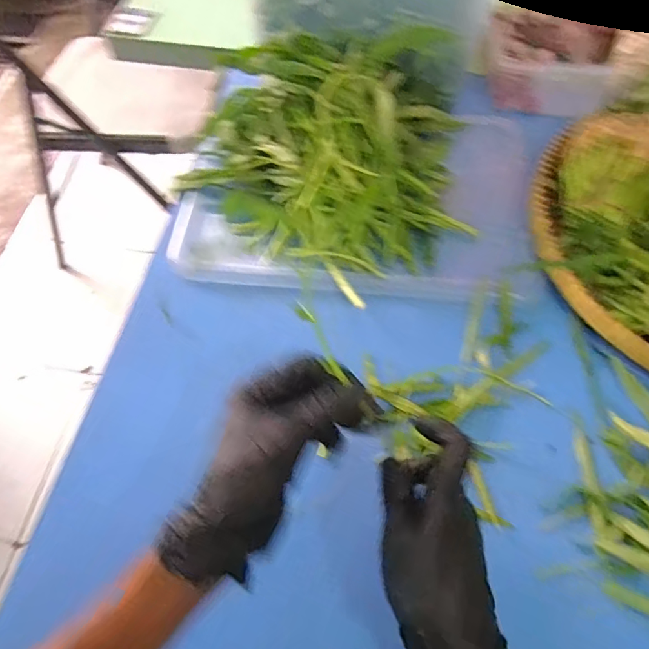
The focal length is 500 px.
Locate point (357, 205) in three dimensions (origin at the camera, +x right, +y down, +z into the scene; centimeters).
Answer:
(3.3, -12.0, 50.3)

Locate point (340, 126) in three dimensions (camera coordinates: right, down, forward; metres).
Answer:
(0.016, -0.198, 0.497)

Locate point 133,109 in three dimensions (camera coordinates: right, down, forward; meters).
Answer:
(-0.463, -0.520, 1.208)

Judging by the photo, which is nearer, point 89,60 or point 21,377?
point 89,60

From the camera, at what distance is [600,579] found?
0.380 m

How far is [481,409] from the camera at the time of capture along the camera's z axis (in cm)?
44.4

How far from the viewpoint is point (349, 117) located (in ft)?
1.645

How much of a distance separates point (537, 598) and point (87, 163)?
1.321 meters

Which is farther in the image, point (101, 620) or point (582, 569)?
point (582, 569)

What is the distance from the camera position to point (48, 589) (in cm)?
39.3

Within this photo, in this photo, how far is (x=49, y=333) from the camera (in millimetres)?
1344

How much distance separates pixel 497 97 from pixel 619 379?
0.388 m

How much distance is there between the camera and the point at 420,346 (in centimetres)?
47.2

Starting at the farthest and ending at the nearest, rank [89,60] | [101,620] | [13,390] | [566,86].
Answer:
1. [13,390]
2. [89,60]
3. [566,86]
4. [101,620]

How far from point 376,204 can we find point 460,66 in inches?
10.27

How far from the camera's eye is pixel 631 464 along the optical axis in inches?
16.63

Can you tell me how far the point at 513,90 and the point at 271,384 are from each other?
544 millimetres

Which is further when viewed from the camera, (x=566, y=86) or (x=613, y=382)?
(x=566, y=86)

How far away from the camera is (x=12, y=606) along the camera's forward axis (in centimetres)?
37.5

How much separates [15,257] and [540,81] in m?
1.350

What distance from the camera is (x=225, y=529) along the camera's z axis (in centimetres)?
28.0

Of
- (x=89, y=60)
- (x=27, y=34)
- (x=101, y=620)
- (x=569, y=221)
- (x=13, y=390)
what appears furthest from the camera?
(x=27, y=34)

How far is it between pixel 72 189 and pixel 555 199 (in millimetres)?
1174
